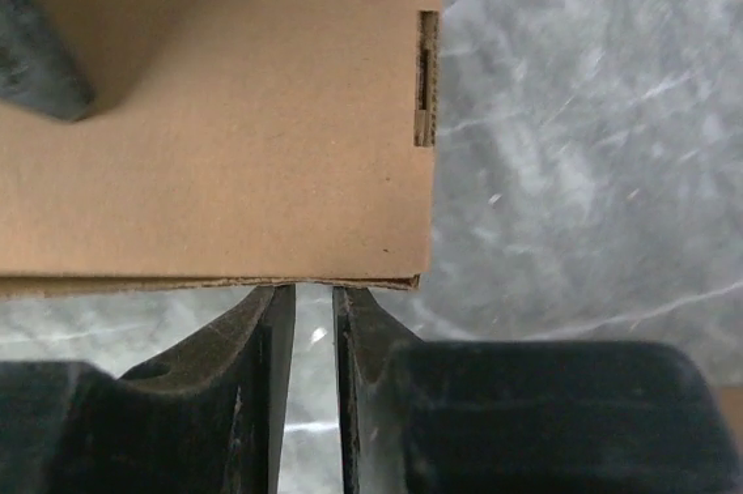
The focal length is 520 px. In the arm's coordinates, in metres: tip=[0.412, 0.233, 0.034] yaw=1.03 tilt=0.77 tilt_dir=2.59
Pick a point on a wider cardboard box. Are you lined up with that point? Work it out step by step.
Wider cardboard box: pixel (253, 38)
Where the gripper would land if it went straight down: (323, 268)
Gap right in the picture ≈ -0.016 m
Gap up in the picture ≈ 0.058 m
Picture right, in the arm's axes = (cos(yaw), sin(yaw)) = (cos(1.03), sin(1.03)) = (0.515, 0.857)
Picture up, in the arm's axes = (-sin(yaw), cos(yaw)) = (-0.857, 0.515)
Move = gap right × picture right + gap up × picture up = -0.016 × (0.515, 0.857) + 0.058 × (-0.857, 0.515) = (-0.058, 0.016) m
Target = tip + move = (0.412, 0.233) + (-0.058, 0.016) = (0.354, 0.249) m
Distance to move = √((-0.058)² + 0.016²) = 0.060 m
Lined up (within 0.02 m)? 0.060 ≥ 0.02, so no
